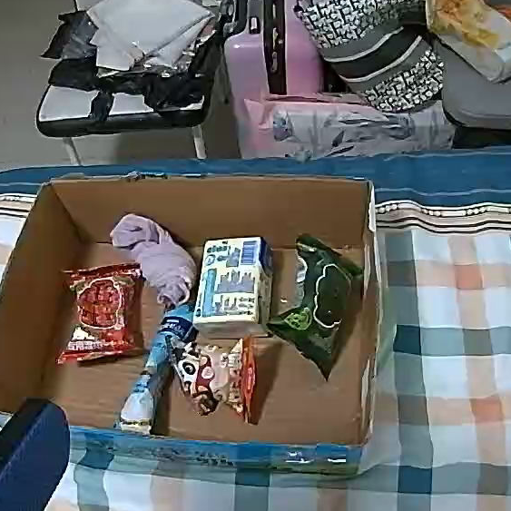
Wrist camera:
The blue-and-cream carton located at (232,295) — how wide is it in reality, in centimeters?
It measures about 7cm.
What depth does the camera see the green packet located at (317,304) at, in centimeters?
About 49cm from the camera.
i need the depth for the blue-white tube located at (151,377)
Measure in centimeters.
Close to 49cm.
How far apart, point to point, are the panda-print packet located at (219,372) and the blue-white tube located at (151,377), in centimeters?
About 7cm apart.
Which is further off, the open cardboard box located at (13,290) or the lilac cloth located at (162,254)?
The lilac cloth is farther.
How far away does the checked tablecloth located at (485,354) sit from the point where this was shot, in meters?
The camera is 0.52m from the checked tablecloth located at (485,354).
